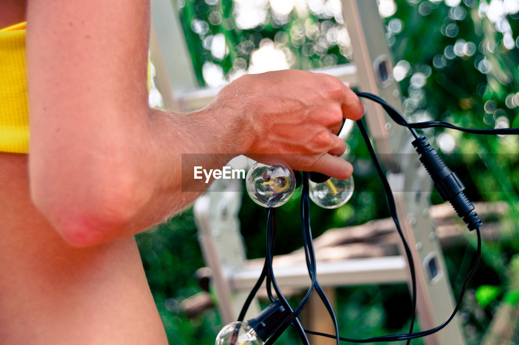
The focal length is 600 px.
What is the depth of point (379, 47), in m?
0.824
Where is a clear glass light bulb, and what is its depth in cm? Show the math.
Location: (270, 184)
Opposite edges: (245, 182), (294, 185)
Size in the image = √((294 − 245)² + (185 − 182)²) = 49 px
Actual size ≈ 4.6 cm
Distance from the camera = focal length × actual size / size in the image = 600 × 4.6 / 49 = 56.3 cm
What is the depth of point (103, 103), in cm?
42.0
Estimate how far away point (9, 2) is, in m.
0.505
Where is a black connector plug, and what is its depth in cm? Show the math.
Location: (447, 183)
Opposite edges: (417, 139), (476, 226)
Size in the image = √((476 − 417)² + (226 − 139)²) = 105 px
Actual size ≈ 9.9 cm
Distance from the camera = focal length × actual size / size in the image = 600 × 9.9 / 105 = 56.6 cm
